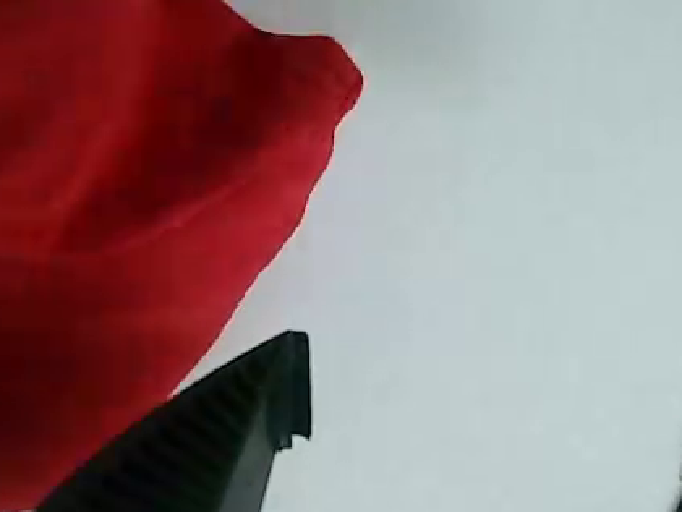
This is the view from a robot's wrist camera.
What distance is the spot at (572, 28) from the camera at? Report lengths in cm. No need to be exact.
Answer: 20
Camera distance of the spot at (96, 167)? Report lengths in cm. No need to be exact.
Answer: 19
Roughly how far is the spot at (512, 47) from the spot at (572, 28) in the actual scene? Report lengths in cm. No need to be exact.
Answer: 2
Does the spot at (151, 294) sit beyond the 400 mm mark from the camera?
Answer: No
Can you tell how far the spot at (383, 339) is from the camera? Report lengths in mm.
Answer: 206
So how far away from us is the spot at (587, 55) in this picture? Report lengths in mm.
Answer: 203
